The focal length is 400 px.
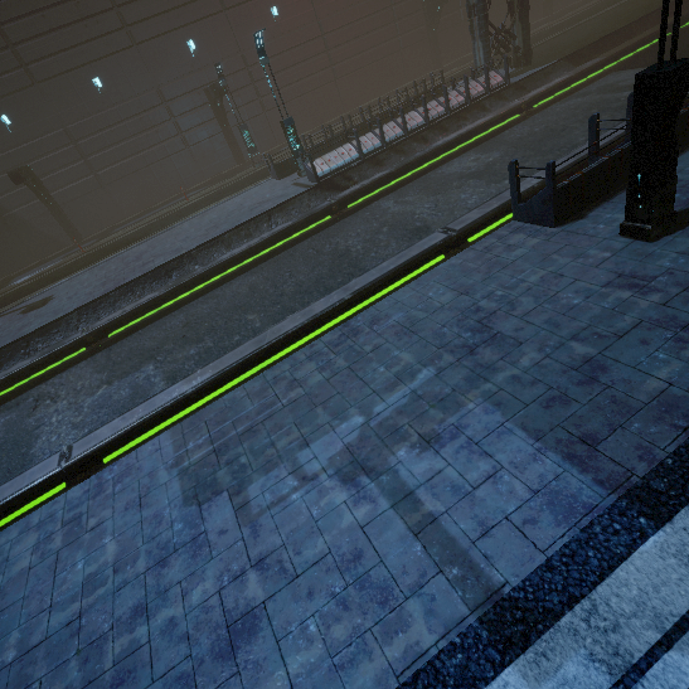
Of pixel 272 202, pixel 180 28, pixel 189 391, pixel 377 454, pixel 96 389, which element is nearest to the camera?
pixel 377 454

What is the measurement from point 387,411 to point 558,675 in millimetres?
3156

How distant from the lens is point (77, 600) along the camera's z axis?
196 inches

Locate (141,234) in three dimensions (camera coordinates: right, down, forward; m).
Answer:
(-10.67, -5.78, 20.47)

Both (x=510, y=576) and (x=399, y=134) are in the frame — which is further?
(x=399, y=134)

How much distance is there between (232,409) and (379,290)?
4.81 m

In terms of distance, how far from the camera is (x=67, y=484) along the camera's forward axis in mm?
8164

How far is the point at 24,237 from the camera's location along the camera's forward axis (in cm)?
2421

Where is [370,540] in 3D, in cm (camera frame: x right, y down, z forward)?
(27, 210, 442)

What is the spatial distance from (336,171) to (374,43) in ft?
63.5

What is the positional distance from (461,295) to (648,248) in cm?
294

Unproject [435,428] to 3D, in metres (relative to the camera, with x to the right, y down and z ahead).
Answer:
(1.15, 1.07, 5.28)

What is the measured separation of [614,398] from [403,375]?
8.56ft

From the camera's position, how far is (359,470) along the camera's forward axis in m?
5.15

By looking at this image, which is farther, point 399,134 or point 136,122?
point 136,122

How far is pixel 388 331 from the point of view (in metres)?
7.18

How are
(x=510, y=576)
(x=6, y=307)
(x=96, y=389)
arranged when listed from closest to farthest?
(x=510, y=576)
(x=96, y=389)
(x=6, y=307)

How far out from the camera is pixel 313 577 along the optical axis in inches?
170

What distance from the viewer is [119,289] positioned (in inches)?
579

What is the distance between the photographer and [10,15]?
19.9 metres

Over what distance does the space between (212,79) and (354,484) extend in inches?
1146

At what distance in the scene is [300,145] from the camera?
1803 cm

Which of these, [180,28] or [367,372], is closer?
[367,372]
